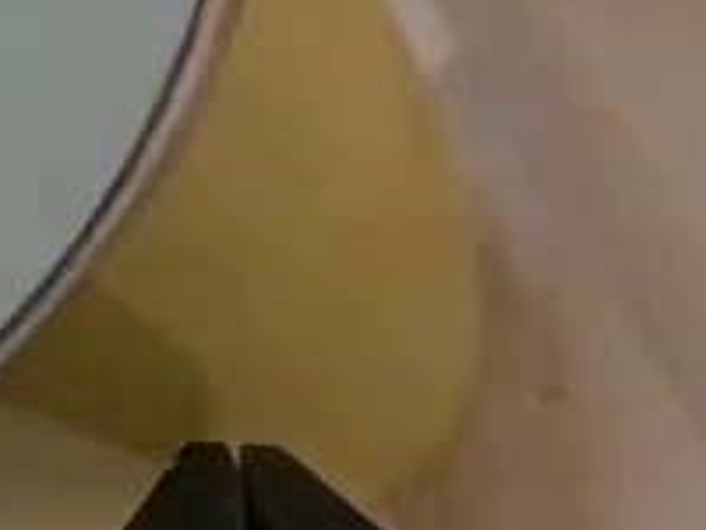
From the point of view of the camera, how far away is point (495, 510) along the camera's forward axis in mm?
179

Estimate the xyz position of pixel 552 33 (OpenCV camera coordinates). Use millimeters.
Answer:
(32, -38, 201)

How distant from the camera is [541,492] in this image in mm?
178

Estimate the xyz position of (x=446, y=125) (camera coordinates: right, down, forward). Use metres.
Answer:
(0.015, -0.024, 0.202)

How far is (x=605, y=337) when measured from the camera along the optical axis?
0.183 metres

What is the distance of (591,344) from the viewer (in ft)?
0.601

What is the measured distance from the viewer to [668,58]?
0.635 ft

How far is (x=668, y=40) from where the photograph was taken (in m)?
0.195

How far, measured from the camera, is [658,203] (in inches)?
7.35

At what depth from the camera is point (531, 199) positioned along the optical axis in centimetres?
19.3

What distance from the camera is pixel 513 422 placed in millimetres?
183

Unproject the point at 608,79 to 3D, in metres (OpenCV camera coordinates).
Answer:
(0.040, -0.030, 0.196)

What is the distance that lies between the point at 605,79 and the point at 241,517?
0.418ft
